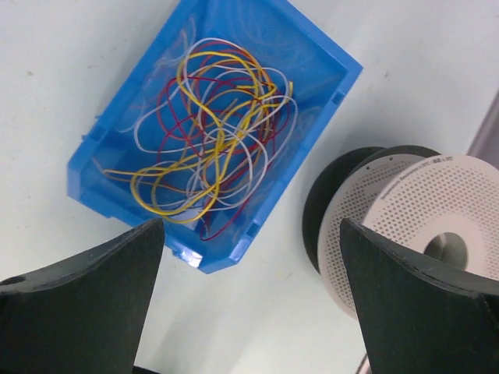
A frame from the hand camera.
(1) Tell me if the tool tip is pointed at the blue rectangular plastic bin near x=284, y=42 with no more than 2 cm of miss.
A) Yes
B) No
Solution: B
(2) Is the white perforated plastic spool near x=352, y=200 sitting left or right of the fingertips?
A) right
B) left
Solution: A
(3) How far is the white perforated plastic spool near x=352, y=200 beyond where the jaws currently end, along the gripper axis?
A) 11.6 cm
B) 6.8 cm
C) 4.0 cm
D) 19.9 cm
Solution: A
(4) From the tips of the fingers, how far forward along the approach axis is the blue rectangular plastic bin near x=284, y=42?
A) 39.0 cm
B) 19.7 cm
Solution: B
